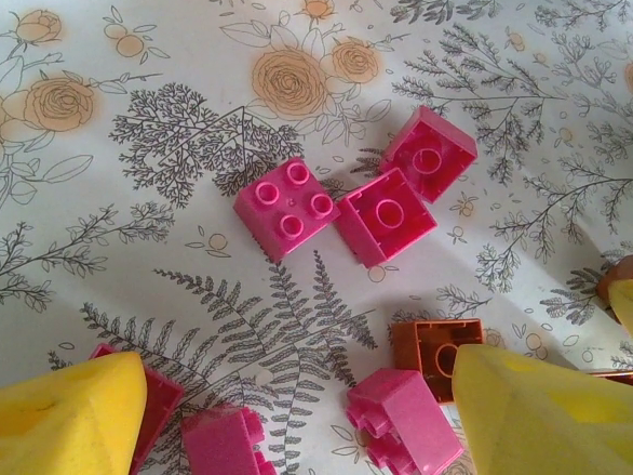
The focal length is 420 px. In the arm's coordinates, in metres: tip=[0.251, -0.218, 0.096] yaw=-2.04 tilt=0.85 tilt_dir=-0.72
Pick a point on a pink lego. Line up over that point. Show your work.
Pink lego: at (393, 405)
Going straight down, the gripper lands at: (242, 372)
Gap right in the picture: about 0.049 m
Gap up in the picture: about -0.011 m
Picture right, in the arm's axes = (cos(yaw), sin(yaw)) = (cos(-2.04), sin(-2.04)) = (-0.452, -0.892)
Picture up, in the arm's axes = (-sin(yaw), cos(yaw)) = (0.892, -0.452)
Move = gap right * picture right + gap up * picture up = 0.049 * (-0.452, -0.892) + (-0.011) * (0.892, -0.452) = (-0.032, -0.039) m
New position = tip + move = (0.251, -0.218) + (-0.032, -0.039) = (0.219, -0.257) m
Length of the move = sqrt((-0.032)^2 + (-0.039)^2) = 0.050 m
Already lined up (within 0.02 m)? 0.050 >= 0.02, so no
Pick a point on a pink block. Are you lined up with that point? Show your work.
Pink block: at (283, 207)
Going straight down, the gripper lands at: (242, 372)
Gap right in the picture: about 0.012 m
Gap up in the picture: about 0.062 m
Picture right, in the arm's axes = (cos(yaw), sin(yaw)) = (cos(-2.04), sin(-2.04)) = (-0.452, -0.892)
Picture up, in the arm's axes = (-sin(yaw), cos(yaw)) = (0.892, -0.452)
Move = gap right * picture right + gap up * picture up = 0.012 * (-0.452, -0.892) + 0.062 * (0.892, -0.452) = (0.050, -0.039) m
New position = tip + move = (0.251, -0.218) + (0.050, -0.039) = (0.301, -0.257) m
Length of the move = sqrt(0.050^2 + (-0.039)^2) = 0.063 m
Lined up (within 0.02 m)? 0.063 >= 0.02, so no
